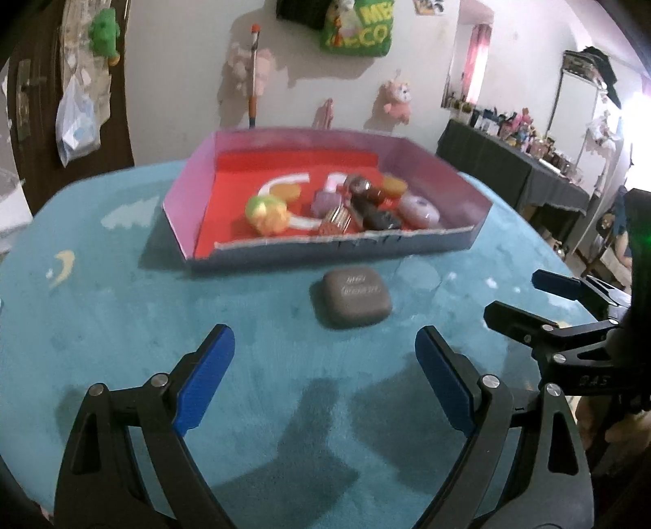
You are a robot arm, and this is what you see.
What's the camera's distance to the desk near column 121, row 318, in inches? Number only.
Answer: 6.0
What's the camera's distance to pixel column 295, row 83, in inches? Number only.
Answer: 39.1
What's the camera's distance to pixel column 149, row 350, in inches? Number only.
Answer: 5.5
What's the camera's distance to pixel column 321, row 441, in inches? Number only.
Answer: 4.6
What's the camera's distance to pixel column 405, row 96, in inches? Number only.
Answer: 41.0
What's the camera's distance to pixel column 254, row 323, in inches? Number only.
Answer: 6.8
